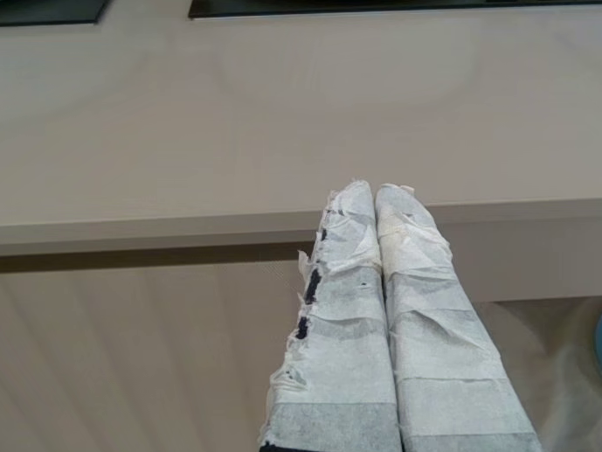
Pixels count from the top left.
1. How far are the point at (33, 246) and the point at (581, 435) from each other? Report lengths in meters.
Somewhere around 0.648m.
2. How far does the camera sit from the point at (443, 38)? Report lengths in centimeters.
49.5cm from the camera.
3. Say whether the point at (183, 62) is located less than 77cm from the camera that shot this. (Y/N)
Y
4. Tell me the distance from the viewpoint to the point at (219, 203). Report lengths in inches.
Its depth is about 13.4in.
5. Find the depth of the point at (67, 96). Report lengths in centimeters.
I'd estimate 44.7cm.
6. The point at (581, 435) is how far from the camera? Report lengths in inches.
Its depth is about 26.7in.
